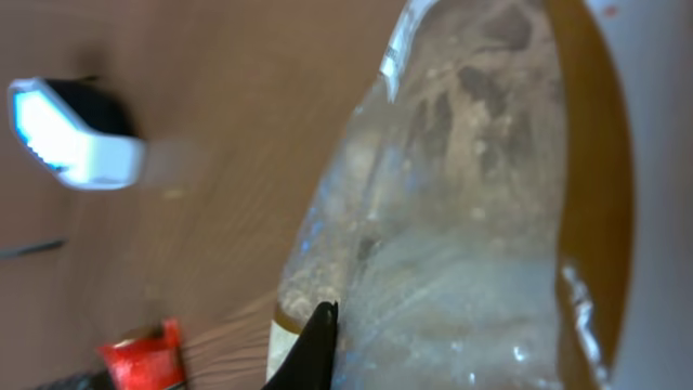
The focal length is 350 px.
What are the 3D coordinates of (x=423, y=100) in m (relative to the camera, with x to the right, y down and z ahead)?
(0.036, -0.042, 0.159)

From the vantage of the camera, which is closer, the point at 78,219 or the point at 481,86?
the point at 481,86

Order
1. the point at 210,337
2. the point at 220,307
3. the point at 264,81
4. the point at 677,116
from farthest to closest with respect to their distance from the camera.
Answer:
the point at 210,337
the point at 220,307
the point at 264,81
the point at 677,116

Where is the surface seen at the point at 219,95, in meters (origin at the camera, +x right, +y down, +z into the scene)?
(-0.098, -0.077, 0.276)

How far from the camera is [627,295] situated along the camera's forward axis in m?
0.119

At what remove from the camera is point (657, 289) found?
11.4 cm

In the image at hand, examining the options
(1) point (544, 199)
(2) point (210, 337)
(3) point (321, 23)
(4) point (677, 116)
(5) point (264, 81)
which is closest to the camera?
(4) point (677, 116)

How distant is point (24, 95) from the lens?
380mm

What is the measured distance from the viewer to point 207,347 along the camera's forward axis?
1.151 feet

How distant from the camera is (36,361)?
0.950 metres

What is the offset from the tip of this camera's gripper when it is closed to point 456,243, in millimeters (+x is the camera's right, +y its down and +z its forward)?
(48, -14, 54)

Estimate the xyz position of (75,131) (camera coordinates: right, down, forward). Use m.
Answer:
(-0.278, -0.064, 0.361)

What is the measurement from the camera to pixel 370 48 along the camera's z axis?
175 mm

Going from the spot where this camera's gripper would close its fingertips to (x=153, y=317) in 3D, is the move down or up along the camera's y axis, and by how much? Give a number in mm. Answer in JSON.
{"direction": "down", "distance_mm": 127}

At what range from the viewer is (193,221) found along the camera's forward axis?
33.5cm

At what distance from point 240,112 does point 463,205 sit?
0.590 ft

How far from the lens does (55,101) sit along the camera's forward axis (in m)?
0.368

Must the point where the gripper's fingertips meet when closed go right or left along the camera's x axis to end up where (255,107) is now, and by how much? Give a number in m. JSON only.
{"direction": "left", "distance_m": 0.062}

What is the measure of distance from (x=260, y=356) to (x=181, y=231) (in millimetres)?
154

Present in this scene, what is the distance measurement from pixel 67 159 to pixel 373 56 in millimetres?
384

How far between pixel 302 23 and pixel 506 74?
0.402ft

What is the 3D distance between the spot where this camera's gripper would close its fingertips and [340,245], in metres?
0.105

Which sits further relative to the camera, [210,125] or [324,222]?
[210,125]

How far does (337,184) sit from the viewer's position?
199 millimetres

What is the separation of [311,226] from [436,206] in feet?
0.297

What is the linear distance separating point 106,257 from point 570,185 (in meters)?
0.660

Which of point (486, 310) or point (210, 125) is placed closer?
point (486, 310)
